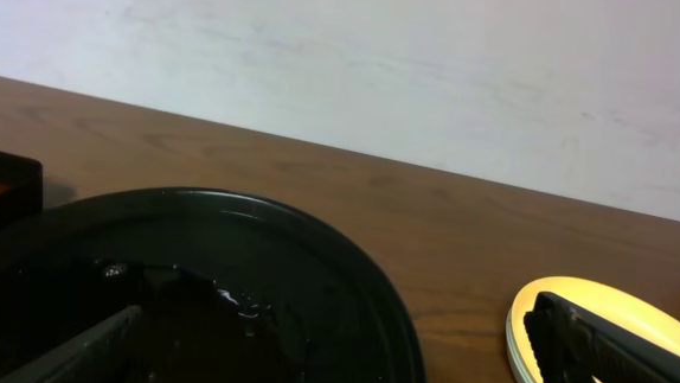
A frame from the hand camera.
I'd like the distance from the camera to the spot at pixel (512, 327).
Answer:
Approx. 0.310m.
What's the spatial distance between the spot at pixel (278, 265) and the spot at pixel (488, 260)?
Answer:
Approx. 0.235m.
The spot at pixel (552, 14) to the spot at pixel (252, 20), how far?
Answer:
Approx. 0.407m.
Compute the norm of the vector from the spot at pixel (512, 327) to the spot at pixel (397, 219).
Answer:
Approx. 0.190m.
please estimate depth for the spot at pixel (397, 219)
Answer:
Approx. 0.472m.
